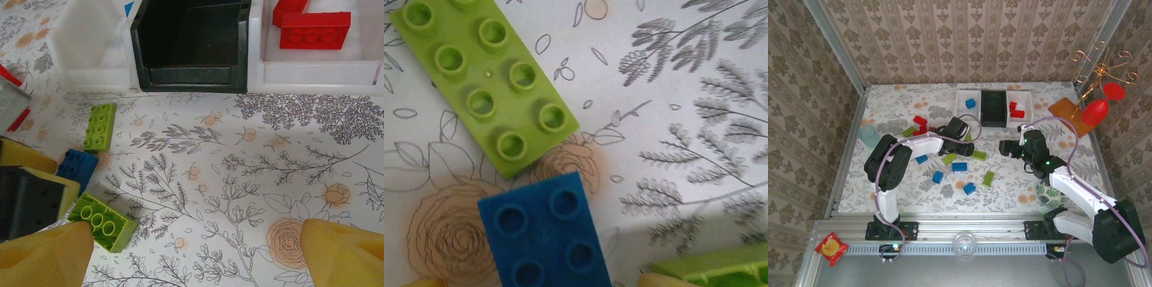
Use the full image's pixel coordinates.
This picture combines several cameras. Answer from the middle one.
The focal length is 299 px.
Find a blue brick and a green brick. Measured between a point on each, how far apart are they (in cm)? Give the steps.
Blue brick: pixel (548, 262), depth ≈ 8.6 cm
Green brick: pixel (486, 78), depth ≈ 9.5 cm
Gap in the image plane ≈ 5.9 cm
Depth gap = 9.5 − 8.6 = 0.9 cm
Straight-line distance = √(gap in the image plane² + depth gap²) = √(5.9² + 0.9²) = 6.0 cm
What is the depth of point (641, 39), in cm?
11.5
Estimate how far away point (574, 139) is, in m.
0.11
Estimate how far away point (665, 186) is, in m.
0.12
